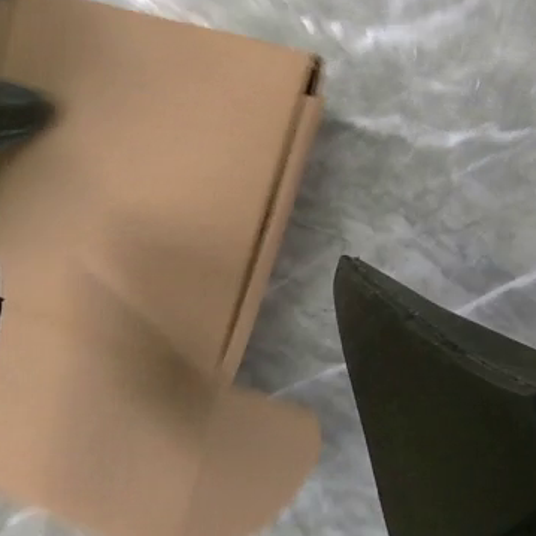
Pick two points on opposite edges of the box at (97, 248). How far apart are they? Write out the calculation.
True size ≈ 16.0 cm
Endpoints: (36, 505), (153, 17)
Apparent size = √((153 - 36)² + (505 - 17)²) = 502 px
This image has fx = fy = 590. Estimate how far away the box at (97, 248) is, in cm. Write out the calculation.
Distance = focal length · true size / apparent size = 590 · 16.0 / 502 = 18.8 cm
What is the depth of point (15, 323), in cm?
19.3
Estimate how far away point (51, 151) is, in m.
0.19
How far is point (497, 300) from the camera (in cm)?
21.9
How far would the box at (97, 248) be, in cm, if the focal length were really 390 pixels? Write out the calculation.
Distance = focal length · true size / apparent size = 390 · 16.0 / 502 = 12.4 cm
